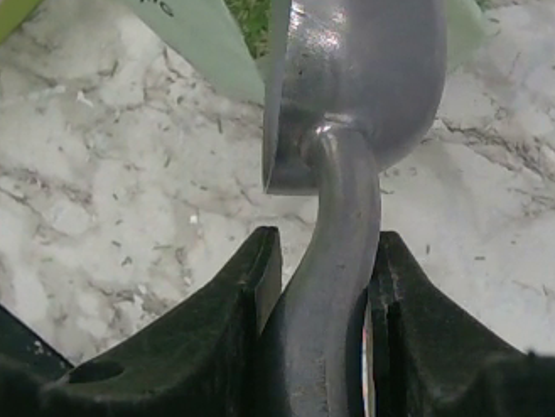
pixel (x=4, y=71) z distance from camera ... 553 mm.
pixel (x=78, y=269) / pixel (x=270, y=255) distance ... 441 mm.
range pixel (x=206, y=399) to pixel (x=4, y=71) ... 539 mm.
